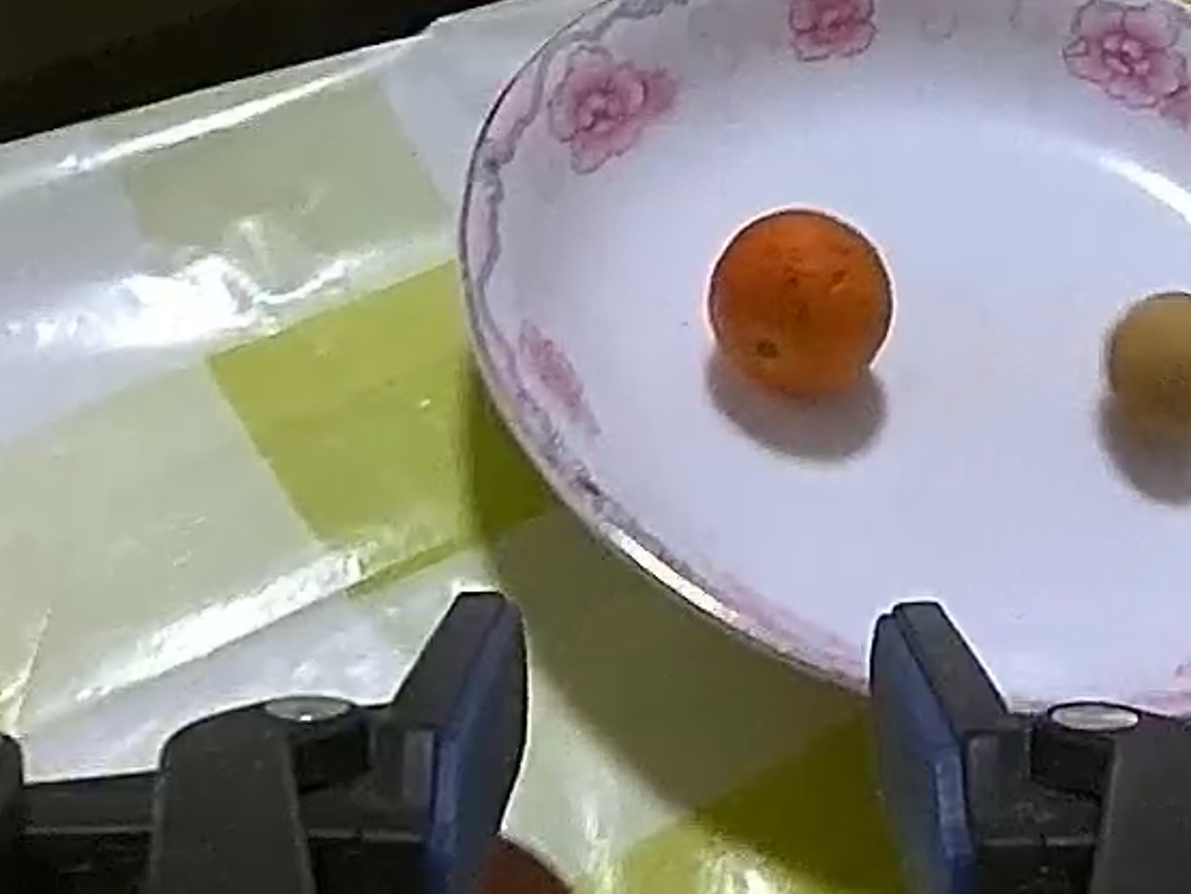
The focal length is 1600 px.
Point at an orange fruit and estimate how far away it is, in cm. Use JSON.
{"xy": [800, 290], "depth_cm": 25.0}
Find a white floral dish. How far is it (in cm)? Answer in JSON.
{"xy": [1050, 144], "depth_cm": 31.6}
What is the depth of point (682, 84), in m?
0.303
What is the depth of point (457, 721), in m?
0.118
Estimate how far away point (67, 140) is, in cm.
28.4
